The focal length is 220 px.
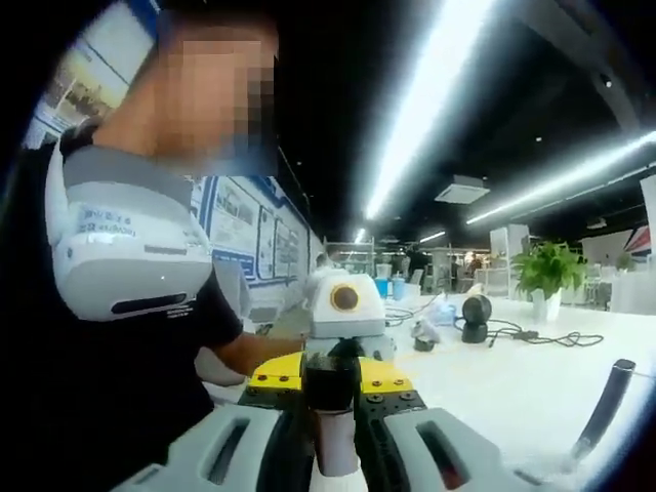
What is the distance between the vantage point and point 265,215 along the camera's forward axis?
289.2 cm

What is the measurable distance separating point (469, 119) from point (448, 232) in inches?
134.83

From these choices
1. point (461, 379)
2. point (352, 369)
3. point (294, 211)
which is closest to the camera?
point (352, 369)

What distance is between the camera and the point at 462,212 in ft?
14.451

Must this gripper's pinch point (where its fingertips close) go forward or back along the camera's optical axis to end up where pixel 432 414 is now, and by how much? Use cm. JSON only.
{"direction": "back", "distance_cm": 7.9}

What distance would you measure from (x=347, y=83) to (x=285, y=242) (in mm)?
2855

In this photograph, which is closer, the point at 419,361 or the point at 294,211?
the point at 419,361

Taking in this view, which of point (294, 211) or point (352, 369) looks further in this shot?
point (294, 211)

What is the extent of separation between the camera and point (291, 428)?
1.96 inches

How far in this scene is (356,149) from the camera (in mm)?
2786

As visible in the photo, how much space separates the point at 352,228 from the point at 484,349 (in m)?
5.415

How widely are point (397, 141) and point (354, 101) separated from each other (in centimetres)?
71.3

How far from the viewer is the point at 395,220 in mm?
5397

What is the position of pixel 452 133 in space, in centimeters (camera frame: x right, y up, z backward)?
(147.0, 150.0, -220.2)

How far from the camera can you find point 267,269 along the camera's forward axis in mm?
3025

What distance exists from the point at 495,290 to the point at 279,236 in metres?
3.582

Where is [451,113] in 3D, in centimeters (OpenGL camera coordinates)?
(129.5, 156.7, -185.3)

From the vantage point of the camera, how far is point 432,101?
1.513 meters

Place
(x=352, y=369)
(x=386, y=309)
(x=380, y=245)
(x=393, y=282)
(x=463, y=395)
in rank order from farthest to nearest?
1. (x=380, y=245)
2. (x=393, y=282)
3. (x=386, y=309)
4. (x=463, y=395)
5. (x=352, y=369)

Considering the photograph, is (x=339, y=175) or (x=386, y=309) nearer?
(x=386, y=309)

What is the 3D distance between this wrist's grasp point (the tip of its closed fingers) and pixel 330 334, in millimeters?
80

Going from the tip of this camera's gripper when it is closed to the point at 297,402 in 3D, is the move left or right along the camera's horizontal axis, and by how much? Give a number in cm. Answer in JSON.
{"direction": "left", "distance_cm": 2.5}

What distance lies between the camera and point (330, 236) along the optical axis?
19.110ft

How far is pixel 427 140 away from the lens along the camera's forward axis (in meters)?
2.471

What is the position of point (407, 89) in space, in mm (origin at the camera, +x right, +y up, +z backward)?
(680, 1574, -1607)

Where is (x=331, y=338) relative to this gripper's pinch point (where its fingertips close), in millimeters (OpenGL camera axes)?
(-17, -33, -77)

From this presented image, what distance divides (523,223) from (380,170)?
375.8cm
